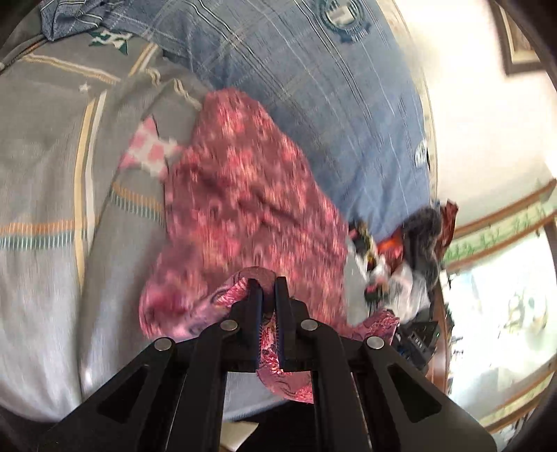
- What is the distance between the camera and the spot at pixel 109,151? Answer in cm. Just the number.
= 14.2
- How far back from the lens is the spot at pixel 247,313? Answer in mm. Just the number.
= 86
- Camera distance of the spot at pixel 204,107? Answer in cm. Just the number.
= 26.5
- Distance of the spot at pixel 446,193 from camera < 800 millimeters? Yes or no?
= no
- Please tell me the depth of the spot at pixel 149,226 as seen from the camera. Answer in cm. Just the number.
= 16.3
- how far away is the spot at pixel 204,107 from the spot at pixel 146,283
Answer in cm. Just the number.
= 25.1
